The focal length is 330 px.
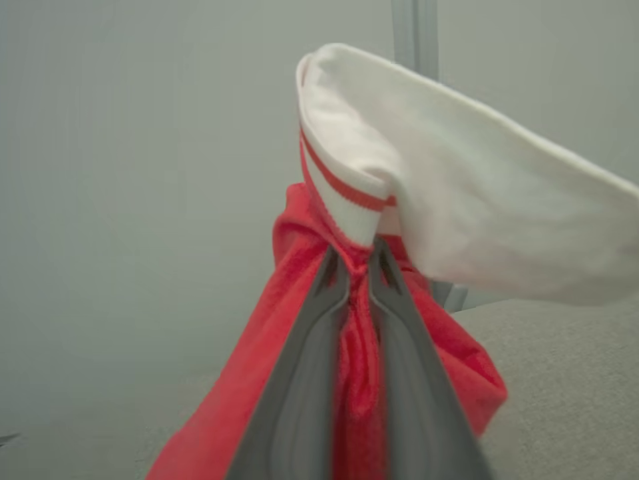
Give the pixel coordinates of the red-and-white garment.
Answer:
(494, 220)

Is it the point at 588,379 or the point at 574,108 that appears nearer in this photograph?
the point at 588,379

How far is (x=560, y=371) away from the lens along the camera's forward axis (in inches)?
10.19

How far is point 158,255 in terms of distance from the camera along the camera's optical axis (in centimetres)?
57.1

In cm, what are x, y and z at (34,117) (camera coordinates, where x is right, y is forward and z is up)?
(-40.8, 47.6, 17.6)

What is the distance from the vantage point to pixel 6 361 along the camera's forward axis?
0.620 metres

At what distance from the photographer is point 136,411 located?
0.323 meters

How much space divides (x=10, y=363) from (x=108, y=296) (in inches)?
9.50

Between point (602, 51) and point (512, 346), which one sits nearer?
point (512, 346)

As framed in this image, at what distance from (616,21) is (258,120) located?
2.088 feet

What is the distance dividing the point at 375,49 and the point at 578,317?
44.4cm

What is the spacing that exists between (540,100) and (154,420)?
71.3 centimetres

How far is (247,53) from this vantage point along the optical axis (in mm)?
468

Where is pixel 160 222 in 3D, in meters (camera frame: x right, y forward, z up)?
(-0.259, 0.550, 0.029)

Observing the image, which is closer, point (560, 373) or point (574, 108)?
point (560, 373)

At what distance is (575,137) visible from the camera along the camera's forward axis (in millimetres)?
556

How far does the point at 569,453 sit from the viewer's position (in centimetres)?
20.0

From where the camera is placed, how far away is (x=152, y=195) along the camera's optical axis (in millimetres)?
532
